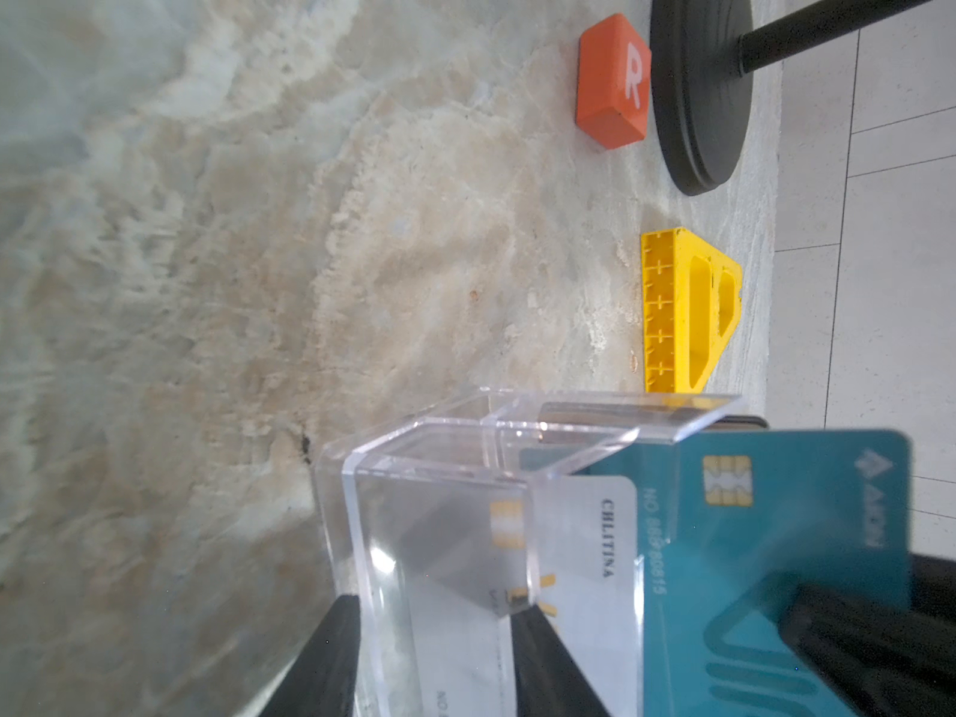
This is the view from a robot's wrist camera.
Q1. Moving the gripper 25 centimeters ahead, are its fingertips left short of the round-based stand at pixel column 700, row 86?
A1. No

Q2. Horizontally speaking, would a leftward step take the gripper toward the round-based stand at pixel column 700, row 86?
A2. No

Q3. Hey, can you tell whether the gripper is left or right of the orange block at pixel column 612, row 48 in this picture?
A3. Left

